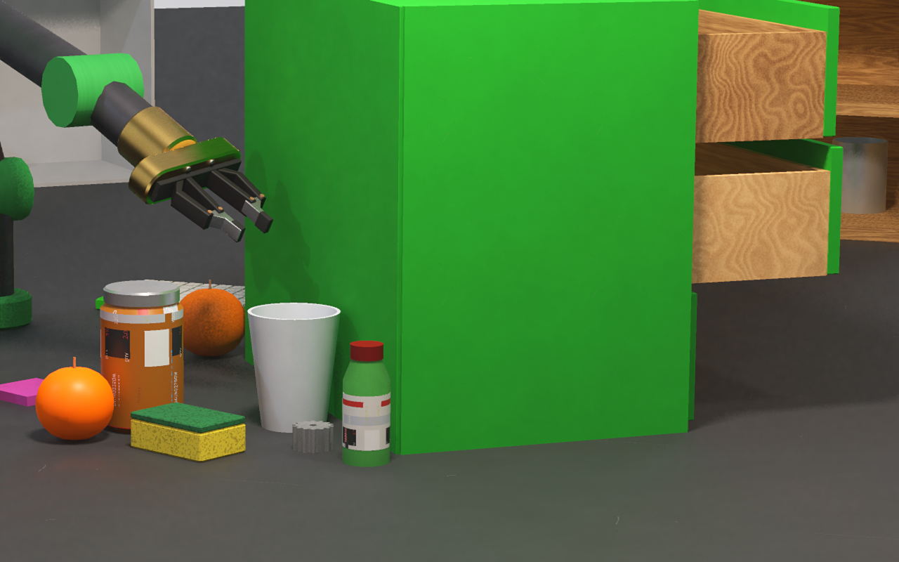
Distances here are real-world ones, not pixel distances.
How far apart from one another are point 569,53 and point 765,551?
545 mm

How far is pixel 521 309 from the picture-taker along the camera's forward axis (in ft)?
8.782

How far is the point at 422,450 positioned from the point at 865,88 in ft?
5.230

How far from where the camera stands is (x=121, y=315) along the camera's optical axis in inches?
106.47

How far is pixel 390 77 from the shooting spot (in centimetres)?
262.0

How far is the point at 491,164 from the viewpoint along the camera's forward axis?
264.2cm

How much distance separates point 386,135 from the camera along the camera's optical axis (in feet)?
8.651

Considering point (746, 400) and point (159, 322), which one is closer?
point (159, 322)

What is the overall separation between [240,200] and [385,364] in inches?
11.15

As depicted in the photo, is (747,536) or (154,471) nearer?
(747,536)

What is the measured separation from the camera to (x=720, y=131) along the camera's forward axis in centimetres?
273.6

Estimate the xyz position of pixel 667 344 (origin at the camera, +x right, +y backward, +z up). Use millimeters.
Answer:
(205, -2738, -60)

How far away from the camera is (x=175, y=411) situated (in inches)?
105.19

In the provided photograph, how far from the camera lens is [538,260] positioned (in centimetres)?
267.5

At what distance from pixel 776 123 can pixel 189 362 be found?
696 millimetres

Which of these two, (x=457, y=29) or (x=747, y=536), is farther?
(x=457, y=29)

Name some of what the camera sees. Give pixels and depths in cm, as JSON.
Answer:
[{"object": "gear", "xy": [312, 437], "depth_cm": 265.5}, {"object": "cup", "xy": [293, 361], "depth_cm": 272.0}]

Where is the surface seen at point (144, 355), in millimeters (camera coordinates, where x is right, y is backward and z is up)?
(-283, -2709, -69)
